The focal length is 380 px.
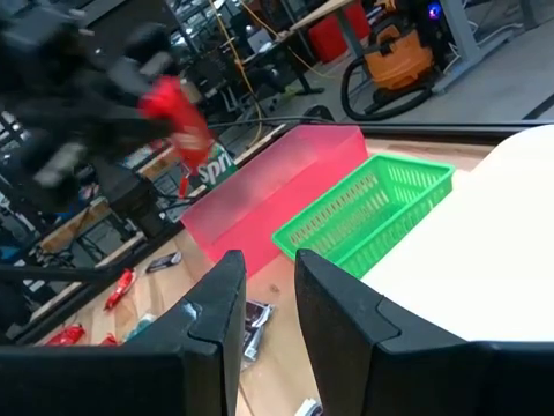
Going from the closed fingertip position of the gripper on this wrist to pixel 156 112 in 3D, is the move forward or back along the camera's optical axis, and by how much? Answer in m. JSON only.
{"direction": "forward", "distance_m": 0.161}

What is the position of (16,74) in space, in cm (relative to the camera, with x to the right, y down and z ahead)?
(-22.1, -11.3, 29.7)

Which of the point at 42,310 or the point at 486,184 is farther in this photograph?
the point at 42,310

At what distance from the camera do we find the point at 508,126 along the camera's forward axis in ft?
1.330

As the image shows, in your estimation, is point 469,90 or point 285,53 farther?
point 285,53

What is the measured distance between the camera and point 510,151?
0.270 meters

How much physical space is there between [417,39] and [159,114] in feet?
10.191

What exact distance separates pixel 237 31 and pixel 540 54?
2.803 m

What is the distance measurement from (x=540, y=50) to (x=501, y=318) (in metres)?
2.894

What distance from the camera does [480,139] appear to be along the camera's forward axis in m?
0.432

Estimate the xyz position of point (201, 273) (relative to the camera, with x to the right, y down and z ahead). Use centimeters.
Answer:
(-11.2, 9.6, 54.5)

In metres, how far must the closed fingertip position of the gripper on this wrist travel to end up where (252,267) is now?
0.359

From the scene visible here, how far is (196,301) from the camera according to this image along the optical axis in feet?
0.235

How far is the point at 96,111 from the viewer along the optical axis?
0.278 m

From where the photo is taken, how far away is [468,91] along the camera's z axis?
254.8cm

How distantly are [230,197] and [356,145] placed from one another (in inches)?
9.04

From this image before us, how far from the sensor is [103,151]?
29.7 centimetres

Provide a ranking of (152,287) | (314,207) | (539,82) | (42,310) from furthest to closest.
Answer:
(539,82) > (42,310) > (152,287) > (314,207)

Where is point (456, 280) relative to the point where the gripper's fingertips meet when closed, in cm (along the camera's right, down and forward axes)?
(11.6, 2.9, 14.6)

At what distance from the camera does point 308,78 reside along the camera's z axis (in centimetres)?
475.8

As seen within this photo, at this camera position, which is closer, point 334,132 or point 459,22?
point 334,132

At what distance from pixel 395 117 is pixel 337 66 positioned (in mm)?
1934

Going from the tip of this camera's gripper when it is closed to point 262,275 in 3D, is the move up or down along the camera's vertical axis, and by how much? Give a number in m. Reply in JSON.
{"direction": "down", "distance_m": 0.063}

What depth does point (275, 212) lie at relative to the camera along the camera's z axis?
0.456 m

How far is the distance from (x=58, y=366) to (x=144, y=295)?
59.6 centimetres

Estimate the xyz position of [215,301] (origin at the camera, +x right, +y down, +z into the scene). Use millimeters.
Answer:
(-12, 18, 72)

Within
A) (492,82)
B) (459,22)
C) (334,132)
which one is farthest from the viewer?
(459,22)
